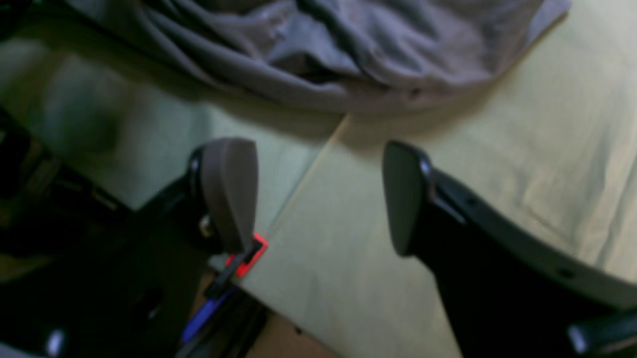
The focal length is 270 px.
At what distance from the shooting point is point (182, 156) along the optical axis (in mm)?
217

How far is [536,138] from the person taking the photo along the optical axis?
0.237 m

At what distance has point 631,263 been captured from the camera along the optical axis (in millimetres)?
228

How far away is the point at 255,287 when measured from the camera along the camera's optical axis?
20.7 cm

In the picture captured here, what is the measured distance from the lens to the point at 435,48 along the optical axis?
0.185 metres

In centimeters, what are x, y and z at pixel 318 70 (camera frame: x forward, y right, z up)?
(20.1, -0.1, 8.0)

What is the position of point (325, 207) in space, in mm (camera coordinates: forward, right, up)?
(218, 5, -22)

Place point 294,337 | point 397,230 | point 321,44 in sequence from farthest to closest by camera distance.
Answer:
point 294,337 > point 321,44 > point 397,230

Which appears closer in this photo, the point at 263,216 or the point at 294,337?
the point at 263,216

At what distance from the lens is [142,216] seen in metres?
0.071

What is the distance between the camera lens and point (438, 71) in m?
0.186

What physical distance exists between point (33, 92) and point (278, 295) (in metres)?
0.257

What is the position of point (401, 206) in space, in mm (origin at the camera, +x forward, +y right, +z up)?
(91, 27, -9)

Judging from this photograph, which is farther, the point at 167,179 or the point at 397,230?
the point at 167,179

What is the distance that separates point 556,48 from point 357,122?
0.205 m

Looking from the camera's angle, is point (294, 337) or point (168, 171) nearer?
point (168, 171)

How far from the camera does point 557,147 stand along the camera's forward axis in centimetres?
23.8

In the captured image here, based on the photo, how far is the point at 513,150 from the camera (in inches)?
9.23

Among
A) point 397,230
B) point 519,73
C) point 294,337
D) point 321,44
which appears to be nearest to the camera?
point 397,230

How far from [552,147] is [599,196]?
5.9 cm

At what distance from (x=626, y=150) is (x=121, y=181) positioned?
0.435 meters

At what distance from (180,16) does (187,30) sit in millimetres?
11

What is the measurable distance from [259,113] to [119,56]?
126 mm
